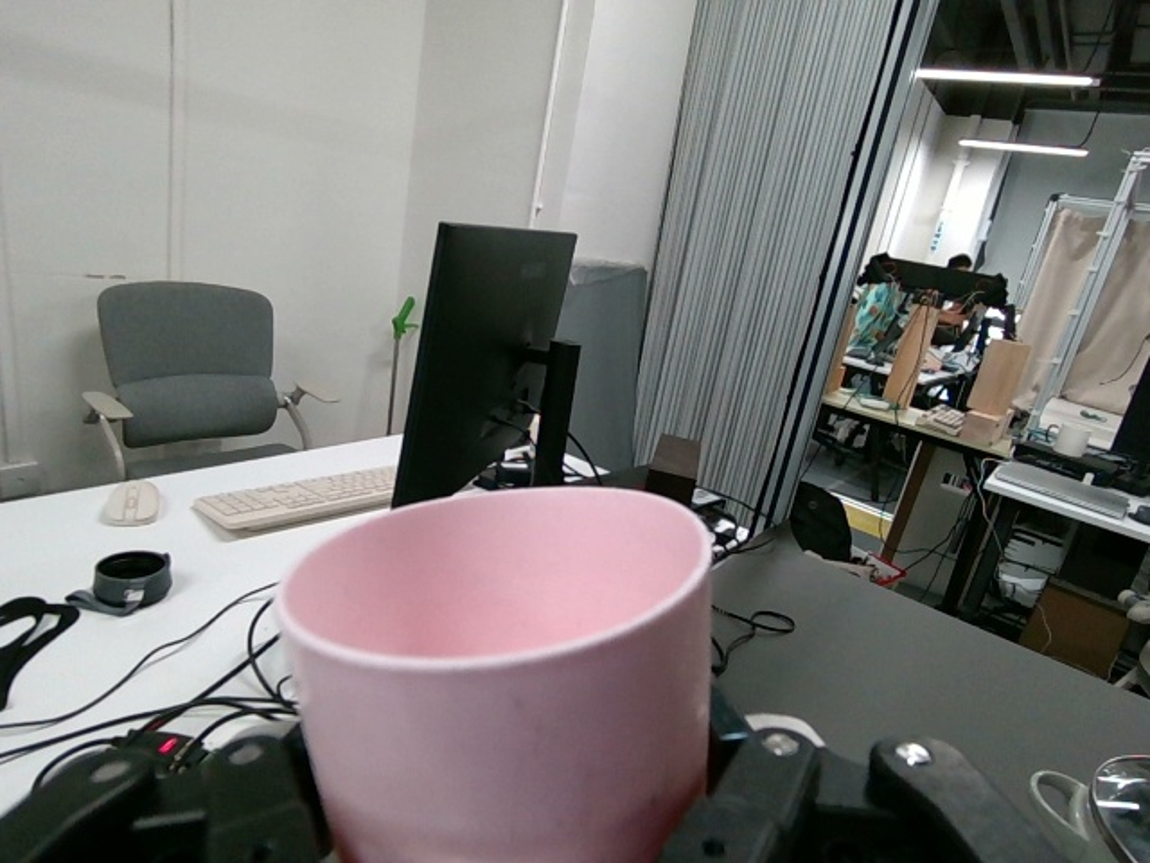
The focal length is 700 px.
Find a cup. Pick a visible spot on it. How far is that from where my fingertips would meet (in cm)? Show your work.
Where the fingertips would meet: at (537, 702), depth ≈ 16.4 cm
Cup: at (504, 693), depth ≈ 8.7 cm
Forward = object depth − fingertip depth = 8.7 − 16.4 = -7.7 cm
Right of the fingertips ≈ 0.1 cm
Down from the fingertips ≈ -3.0 cm
Distance = √(forward² + right² + down²) = √((-7.7)² + 0.1² + (-3.0)²) = 8.3 cm
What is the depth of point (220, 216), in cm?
204.2
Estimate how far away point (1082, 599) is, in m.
2.183
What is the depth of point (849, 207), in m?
1.055
